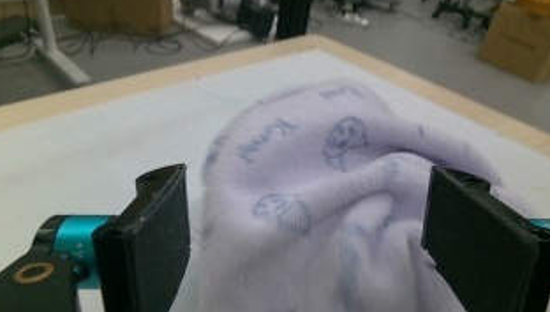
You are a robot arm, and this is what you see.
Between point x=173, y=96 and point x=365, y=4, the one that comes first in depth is point x=173, y=96.
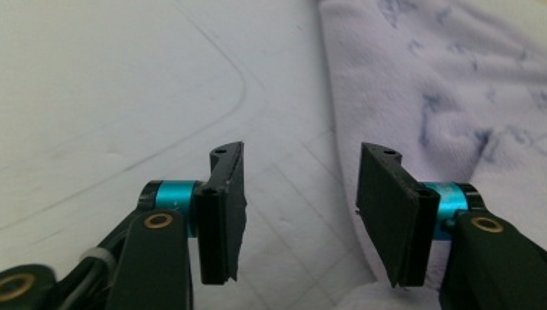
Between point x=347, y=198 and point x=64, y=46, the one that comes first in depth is point x=347, y=198.
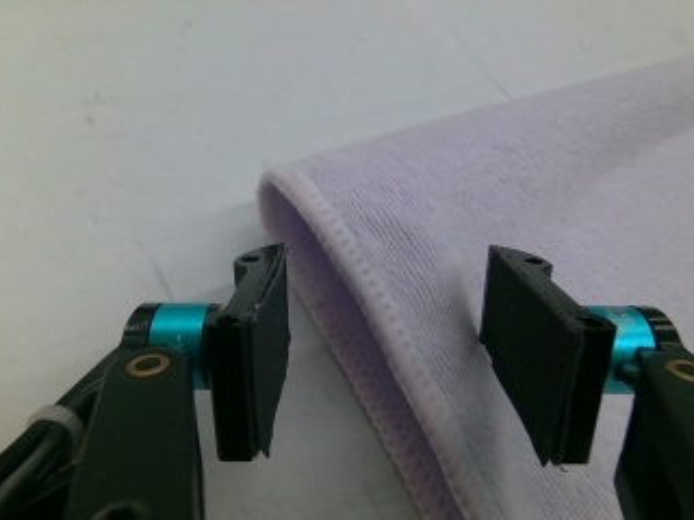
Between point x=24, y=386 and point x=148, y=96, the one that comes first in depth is point x=24, y=386.
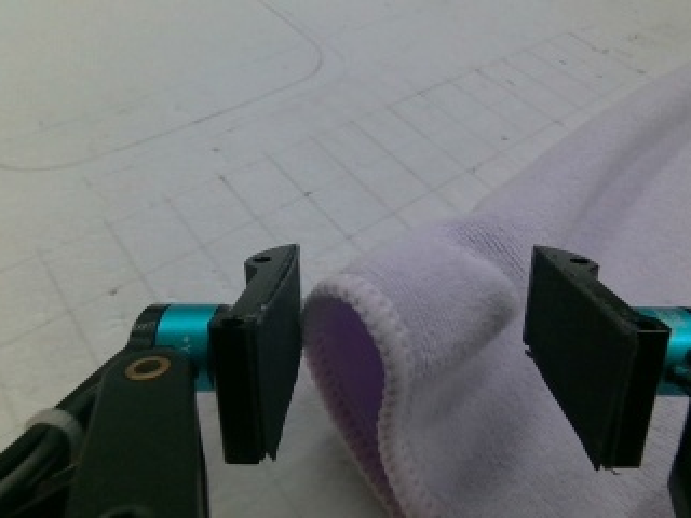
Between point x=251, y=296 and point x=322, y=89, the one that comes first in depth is point x=251, y=296.
